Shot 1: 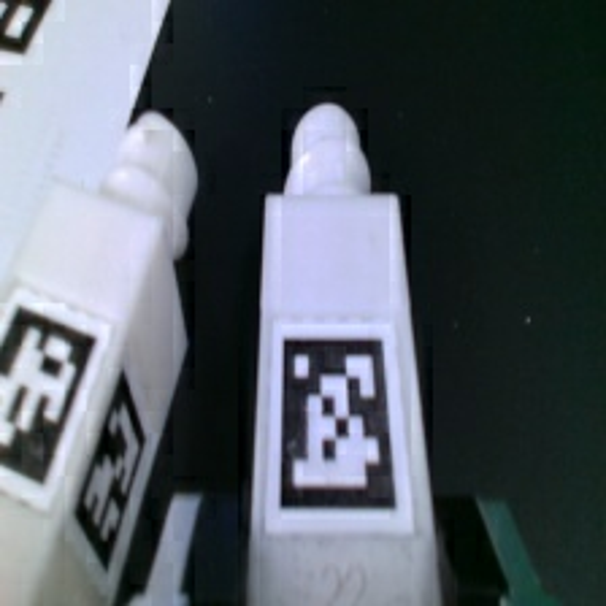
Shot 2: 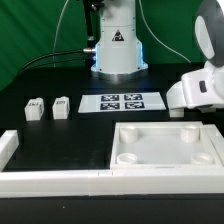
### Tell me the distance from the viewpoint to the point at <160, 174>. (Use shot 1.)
12.0 centimetres

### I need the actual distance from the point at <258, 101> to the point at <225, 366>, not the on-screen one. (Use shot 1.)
6.4 centimetres

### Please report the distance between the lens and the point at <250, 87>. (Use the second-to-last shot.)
15.9 centimetres

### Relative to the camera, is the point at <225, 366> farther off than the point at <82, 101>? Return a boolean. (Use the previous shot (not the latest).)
false

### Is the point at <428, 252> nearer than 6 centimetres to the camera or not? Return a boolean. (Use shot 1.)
false

